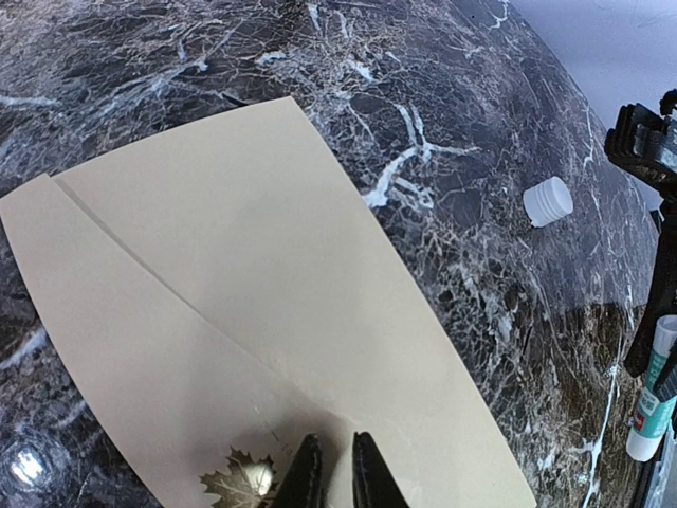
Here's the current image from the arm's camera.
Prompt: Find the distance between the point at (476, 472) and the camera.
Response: About 11.8 cm

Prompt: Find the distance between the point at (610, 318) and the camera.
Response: About 21.4 cm

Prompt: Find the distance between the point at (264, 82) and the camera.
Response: About 13.0 cm

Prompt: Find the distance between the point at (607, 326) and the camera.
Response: About 20.8 cm

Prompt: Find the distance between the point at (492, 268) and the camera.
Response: About 15.7 cm

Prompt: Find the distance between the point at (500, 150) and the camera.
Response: About 19.5 cm

